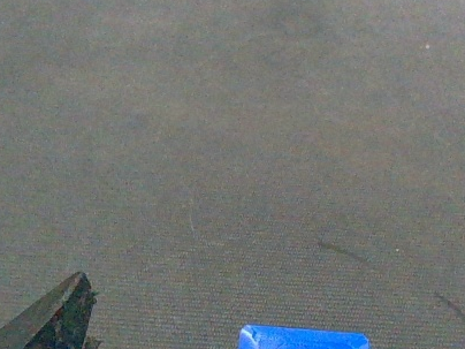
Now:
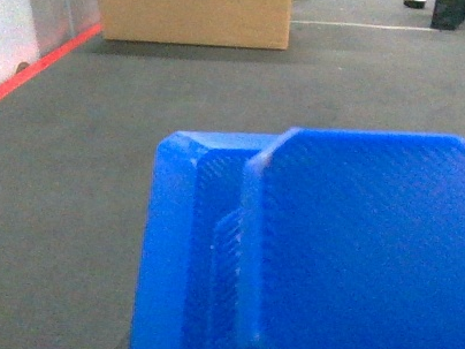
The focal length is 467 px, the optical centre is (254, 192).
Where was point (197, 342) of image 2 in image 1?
moved
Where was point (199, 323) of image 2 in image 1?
moved
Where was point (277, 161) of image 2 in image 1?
moved
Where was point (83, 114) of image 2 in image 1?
out of view
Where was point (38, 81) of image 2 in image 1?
out of view
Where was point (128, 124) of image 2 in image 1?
[20, 6]
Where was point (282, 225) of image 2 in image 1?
moved
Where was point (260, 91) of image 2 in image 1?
out of view
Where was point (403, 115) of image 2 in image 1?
out of view
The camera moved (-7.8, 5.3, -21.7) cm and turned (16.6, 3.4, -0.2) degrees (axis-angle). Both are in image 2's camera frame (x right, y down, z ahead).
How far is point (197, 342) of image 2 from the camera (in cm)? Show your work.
In image 1: it moved, so can't triangulate
Estimated depth ~ 6.7 cm
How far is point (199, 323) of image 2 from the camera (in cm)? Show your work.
In image 1: it moved, so can't triangulate
Estimated depth ~ 6.8 cm
